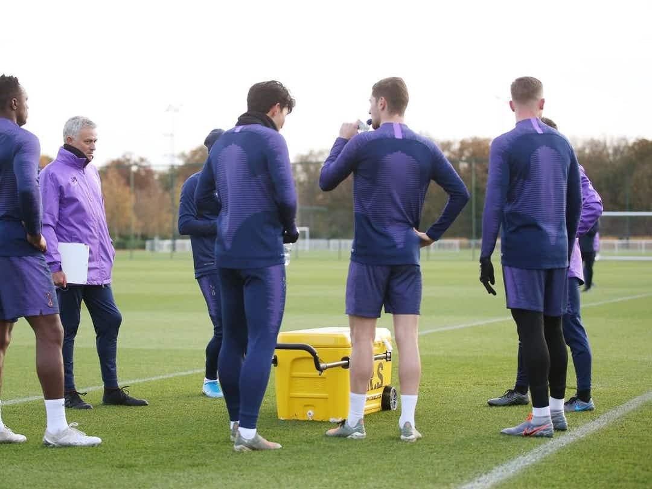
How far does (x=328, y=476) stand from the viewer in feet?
31.3

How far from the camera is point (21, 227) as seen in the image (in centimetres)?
1109

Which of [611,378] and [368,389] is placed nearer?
[368,389]

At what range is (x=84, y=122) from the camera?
14.1 meters

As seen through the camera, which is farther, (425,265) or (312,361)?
(425,265)

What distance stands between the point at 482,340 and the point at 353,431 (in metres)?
11.6

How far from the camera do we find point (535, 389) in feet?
38.1

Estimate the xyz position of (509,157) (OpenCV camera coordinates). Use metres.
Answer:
(1.08, -0.51, 11.52)

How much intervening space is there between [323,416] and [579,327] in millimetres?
2163

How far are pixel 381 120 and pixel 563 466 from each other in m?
2.61

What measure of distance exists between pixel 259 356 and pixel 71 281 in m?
3.48

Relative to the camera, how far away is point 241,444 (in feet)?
35.3

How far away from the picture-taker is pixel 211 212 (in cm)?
1509

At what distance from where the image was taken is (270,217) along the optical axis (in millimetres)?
10888

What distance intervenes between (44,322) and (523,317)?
2.85 meters

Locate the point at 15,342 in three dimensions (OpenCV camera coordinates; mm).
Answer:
(-3695, 1169, 23183)

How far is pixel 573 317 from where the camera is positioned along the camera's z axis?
45.2ft

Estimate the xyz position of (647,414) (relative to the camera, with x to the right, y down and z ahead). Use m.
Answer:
(2.15, 1.14, 13.03)

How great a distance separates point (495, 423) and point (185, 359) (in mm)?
7801

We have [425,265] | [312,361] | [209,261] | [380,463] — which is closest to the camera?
[380,463]

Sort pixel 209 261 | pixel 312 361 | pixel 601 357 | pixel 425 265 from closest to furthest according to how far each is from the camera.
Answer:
pixel 312 361, pixel 209 261, pixel 601 357, pixel 425 265

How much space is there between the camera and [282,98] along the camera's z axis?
36.6 feet

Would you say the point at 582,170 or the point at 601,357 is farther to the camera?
the point at 601,357
